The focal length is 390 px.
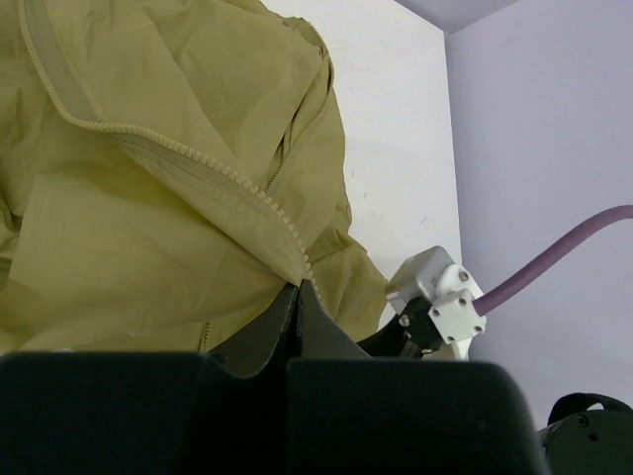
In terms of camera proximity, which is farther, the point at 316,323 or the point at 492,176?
the point at 492,176

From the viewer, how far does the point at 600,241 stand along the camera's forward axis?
59.9cm

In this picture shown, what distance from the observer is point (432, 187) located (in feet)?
2.184

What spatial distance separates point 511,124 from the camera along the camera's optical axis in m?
0.685

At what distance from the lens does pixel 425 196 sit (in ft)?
2.132

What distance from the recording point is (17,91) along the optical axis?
0.262m

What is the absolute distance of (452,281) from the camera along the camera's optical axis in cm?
20.0

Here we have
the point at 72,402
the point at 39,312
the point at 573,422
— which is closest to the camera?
the point at 72,402

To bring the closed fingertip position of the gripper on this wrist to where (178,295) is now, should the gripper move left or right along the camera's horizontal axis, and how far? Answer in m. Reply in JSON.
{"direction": "left", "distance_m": 0.074}

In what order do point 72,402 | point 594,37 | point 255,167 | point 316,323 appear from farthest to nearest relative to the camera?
point 594,37 > point 255,167 > point 316,323 > point 72,402

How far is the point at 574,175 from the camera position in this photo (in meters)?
0.619

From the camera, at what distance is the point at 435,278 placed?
195 mm

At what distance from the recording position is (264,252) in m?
0.165

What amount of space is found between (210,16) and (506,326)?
689 millimetres

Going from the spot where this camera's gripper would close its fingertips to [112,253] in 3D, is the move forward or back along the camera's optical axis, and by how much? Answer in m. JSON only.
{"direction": "forward", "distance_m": 0.082}

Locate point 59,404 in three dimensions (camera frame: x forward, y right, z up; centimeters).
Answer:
(3.1, -2.1, -1.3)

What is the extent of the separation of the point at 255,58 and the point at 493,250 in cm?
57.3

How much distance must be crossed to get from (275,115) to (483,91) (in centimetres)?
52.1

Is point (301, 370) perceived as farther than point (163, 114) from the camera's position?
No

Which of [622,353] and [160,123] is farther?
[622,353]

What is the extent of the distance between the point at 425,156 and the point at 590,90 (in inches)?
10.42

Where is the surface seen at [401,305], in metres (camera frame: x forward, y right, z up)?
(0.197, 0.044, -0.033)

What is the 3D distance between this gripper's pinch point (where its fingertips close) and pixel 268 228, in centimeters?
2.9

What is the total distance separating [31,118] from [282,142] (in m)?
0.210

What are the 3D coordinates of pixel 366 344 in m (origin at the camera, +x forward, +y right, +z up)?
(0.261, 0.035, -0.071)

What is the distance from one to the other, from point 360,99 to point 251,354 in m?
0.529

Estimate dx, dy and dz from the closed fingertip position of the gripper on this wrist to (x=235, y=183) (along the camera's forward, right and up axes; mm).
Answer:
(14, -27, 41)
